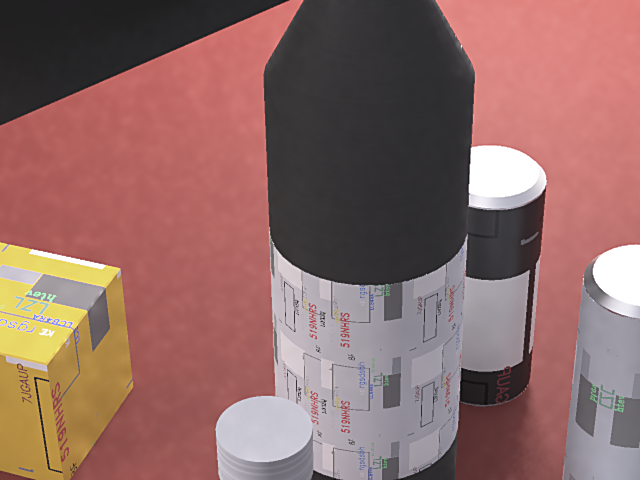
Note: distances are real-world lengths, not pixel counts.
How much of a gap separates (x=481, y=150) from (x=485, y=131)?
26.8 centimetres

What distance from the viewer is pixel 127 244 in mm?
970

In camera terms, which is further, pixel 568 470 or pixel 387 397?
pixel 568 470

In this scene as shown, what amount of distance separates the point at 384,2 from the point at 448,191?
8.8 cm

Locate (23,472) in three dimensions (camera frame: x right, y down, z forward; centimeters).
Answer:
(-14.9, 11.7, 80.8)

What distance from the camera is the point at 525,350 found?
83.3 cm

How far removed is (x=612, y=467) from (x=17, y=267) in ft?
1.021

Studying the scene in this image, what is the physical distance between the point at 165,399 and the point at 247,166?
22.7 cm

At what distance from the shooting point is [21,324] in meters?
0.780

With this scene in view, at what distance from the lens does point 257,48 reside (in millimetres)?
1162

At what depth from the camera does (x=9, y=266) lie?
818mm

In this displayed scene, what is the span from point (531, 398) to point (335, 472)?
0.150 metres

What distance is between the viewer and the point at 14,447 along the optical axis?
0.799 metres

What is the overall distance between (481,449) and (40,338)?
0.754 ft

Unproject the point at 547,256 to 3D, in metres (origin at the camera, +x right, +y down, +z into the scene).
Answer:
(0.135, 0.010, 0.955)

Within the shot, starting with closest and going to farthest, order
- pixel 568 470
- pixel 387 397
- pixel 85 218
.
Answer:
pixel 387 397 → pixel 568 470 → pixel 85 218

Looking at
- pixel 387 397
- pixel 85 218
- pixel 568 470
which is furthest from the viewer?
pixel 85 218

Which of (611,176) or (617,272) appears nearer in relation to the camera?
(617,272)

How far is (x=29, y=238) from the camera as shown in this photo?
0.976m

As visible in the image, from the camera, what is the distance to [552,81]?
111.9 cm

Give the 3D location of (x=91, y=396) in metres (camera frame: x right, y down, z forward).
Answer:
(-0.115, 0.079, 0.813)

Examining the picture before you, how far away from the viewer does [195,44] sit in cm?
116.8
